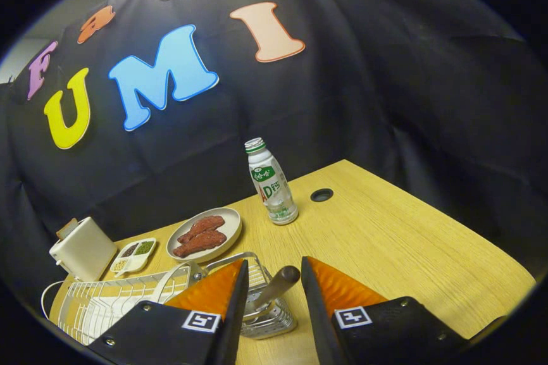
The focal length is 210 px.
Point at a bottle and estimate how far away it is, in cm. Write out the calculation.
Pixel: (269, 179)
Edges: (256, 187), (284, 175)
Size in pixels = sqrt((284 - 256)^2 + (187 - 175)^2) = 30 px
True size: about 5.7 cm
Depth = focal length * true size / size in pixels = 210 * 5.7 / 30 = 39.9 cm
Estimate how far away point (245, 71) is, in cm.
52.3
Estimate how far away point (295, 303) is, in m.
0.215
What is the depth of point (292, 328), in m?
0.167
